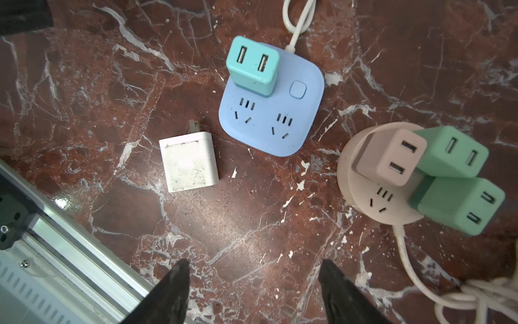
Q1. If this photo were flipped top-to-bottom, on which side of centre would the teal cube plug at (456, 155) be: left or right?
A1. right

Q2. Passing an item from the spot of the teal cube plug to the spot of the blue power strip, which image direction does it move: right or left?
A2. left

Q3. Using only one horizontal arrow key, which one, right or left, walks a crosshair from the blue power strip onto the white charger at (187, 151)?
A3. left

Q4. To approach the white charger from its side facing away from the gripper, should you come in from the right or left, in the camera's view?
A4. left

